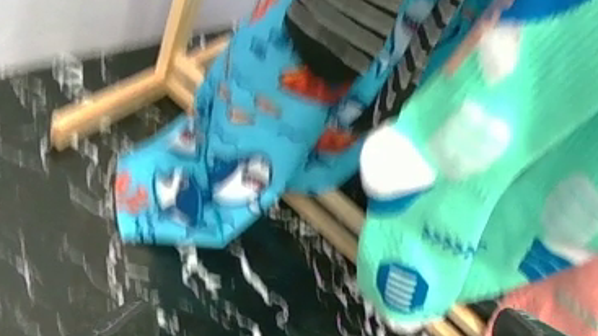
**Trimming the picture from its right side, which would disappear sooner: the blue shark-print sock at <225, 160> or the mint-green sock at <510, 126>?**
The mint-green sock.

**After a horizontal flip of the image, would the mint-green sock at <510, 126> sit on the left side of the blue shark-print sock at <225, 160>?**
Yes.

